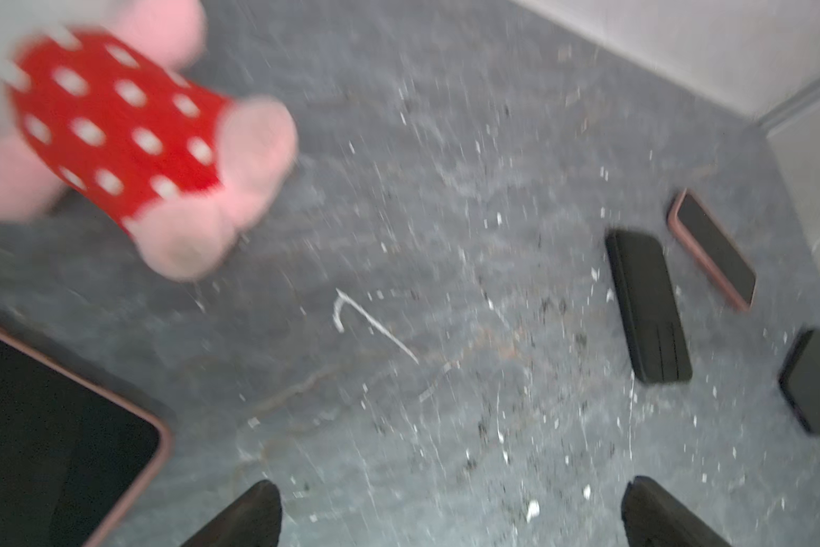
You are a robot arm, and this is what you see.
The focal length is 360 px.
The gap between the jaw tips and the pink-cased phone at (160, 456) is about 16.2 centimetres.
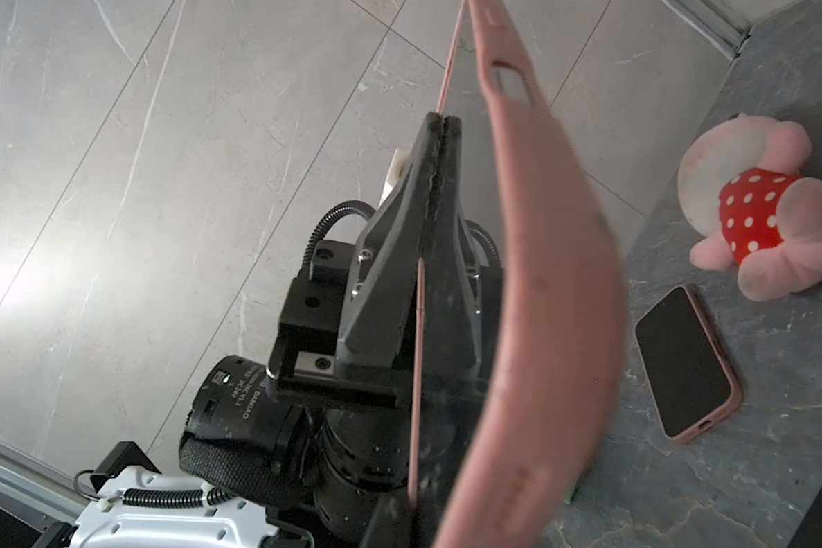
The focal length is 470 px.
The gap between the jaw tips and the phone at (689, 373) is about 38.7 centimetres.
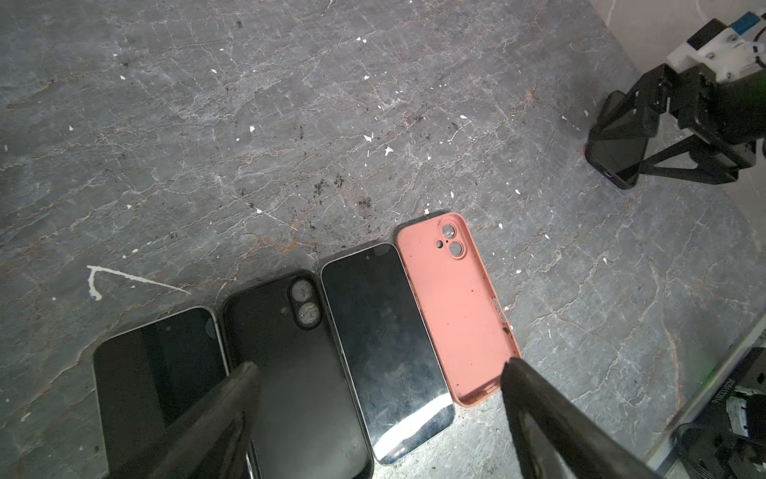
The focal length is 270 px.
The gap between the jaw tips and the black phone at (397, 378) is about 13.9 centimetres.
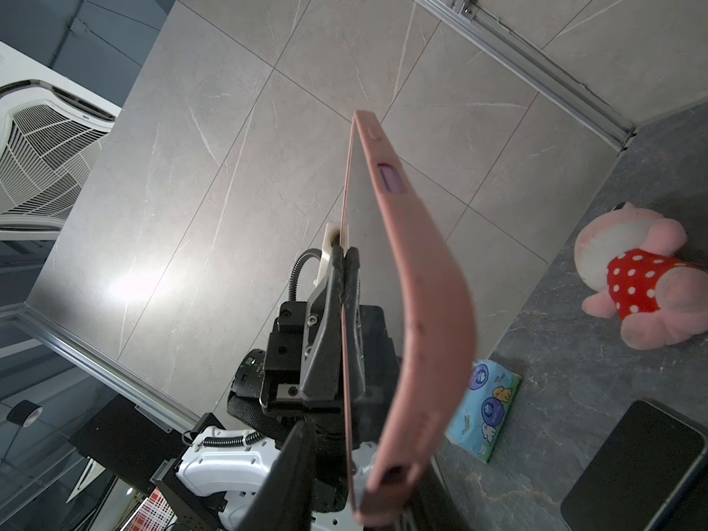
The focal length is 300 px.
The gap between the jaw tips and the pink plush toy at (669, 301) is about 35.8 centimetres.
